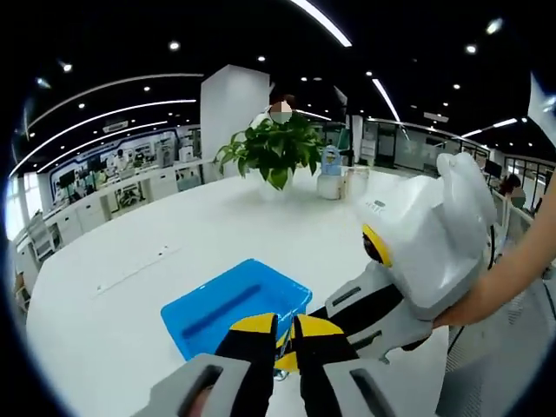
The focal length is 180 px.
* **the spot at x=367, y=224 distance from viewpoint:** 3.5 inches
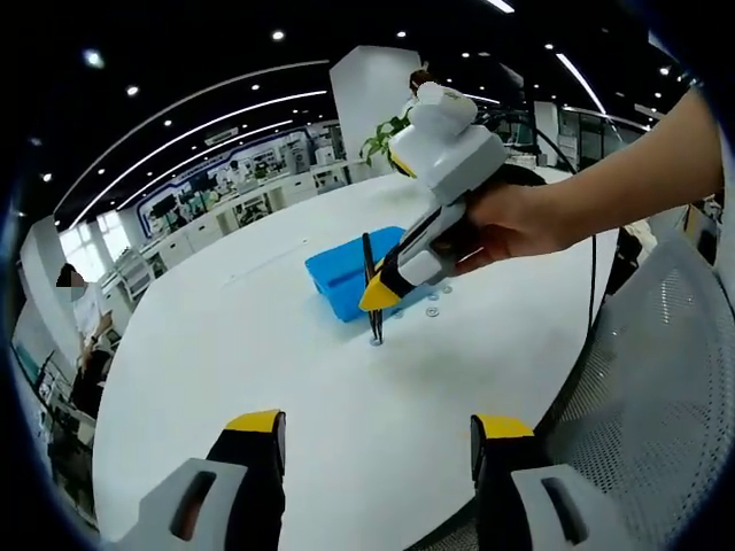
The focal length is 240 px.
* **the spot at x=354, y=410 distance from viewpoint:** 8.1 inches
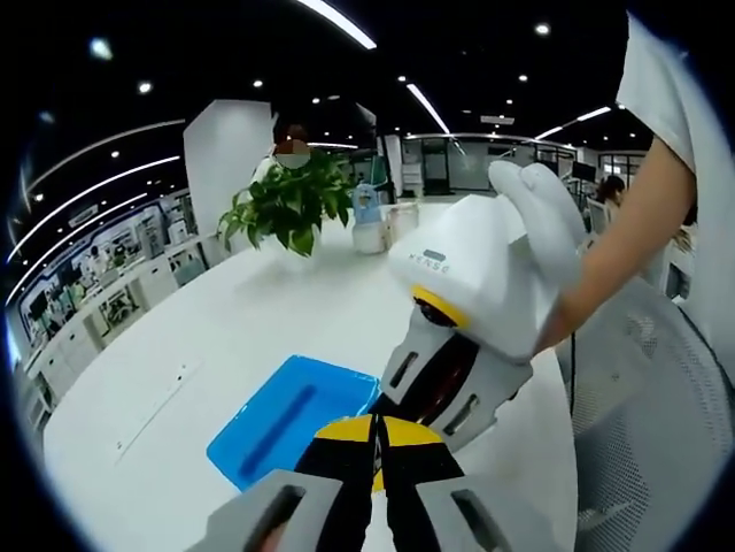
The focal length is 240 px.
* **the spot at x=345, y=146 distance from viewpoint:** 181.7 inches
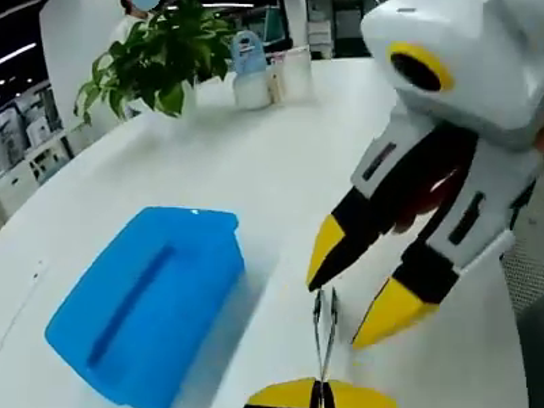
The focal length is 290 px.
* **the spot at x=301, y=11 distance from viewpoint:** 204.0 inches
